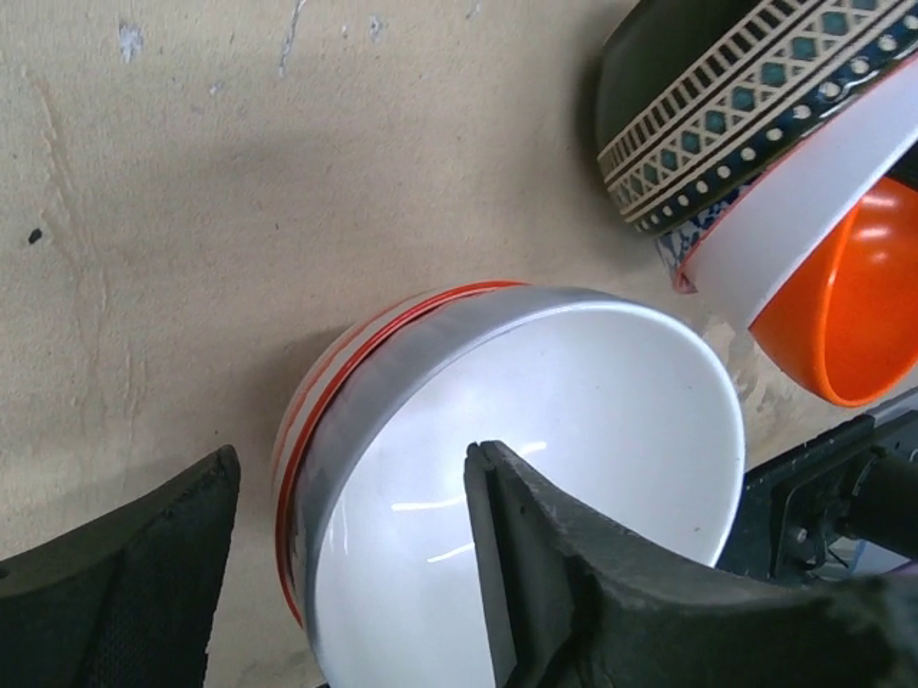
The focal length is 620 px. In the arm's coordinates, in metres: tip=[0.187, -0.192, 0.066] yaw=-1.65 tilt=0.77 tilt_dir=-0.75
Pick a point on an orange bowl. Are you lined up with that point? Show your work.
Orange bowl: pixel (845, 328)
Spot straight below the gripper: (276, 389)
Offset right in the image: about 0.197 m
Offset up in the image: about 0.013 m
Image right, in the arm's axes = (cos(yaw), sin(yaw)) = (cos(-1.65), sin(-1.65)) = (-0.079, -0.997)
Image up, in the arm's axes = (-sin(yaw), cos(yaw)) = (0.997, -0.079)
Move = offset right * image right + offset up * image up = 0.197 * (-0.079, -0.997) + 0.013 * (0.997, -0.079) = (-0.003, -0.197) m
Goal = tip + move = (0.187, -0.192) + (-0.003, -0.197) = (0.184, -0.389) m
Distance to move = sqrt((-0.003)^2 + (-0.197)^2) = 0.197 m
Lined up (within 0.02 m)? 0.197 >= 0.02, so no
